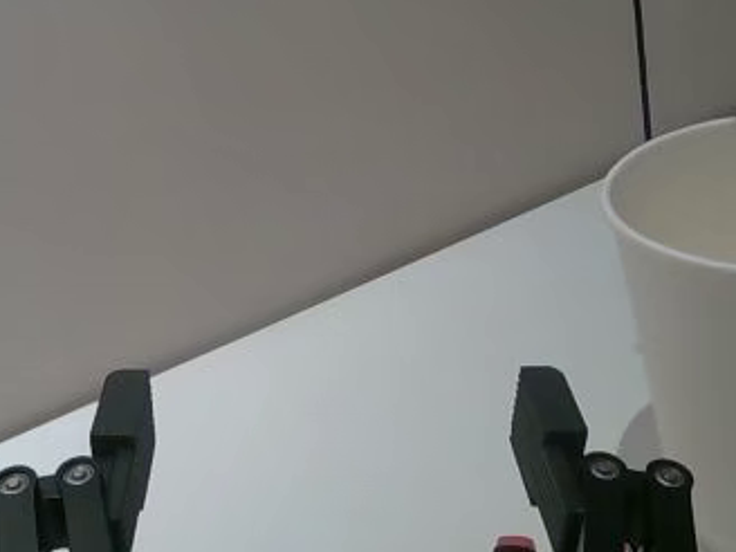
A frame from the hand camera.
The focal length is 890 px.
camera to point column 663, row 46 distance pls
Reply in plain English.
The depth is 49.9 cm.
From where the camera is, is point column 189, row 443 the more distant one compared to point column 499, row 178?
No.
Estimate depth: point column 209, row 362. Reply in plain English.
Somewhere near 42.2 cm.
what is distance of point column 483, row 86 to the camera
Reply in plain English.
That's 45.5 cm.
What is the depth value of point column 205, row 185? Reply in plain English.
That's 40.5 cm.
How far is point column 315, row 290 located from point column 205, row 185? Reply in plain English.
It comes to 8.7 cm.
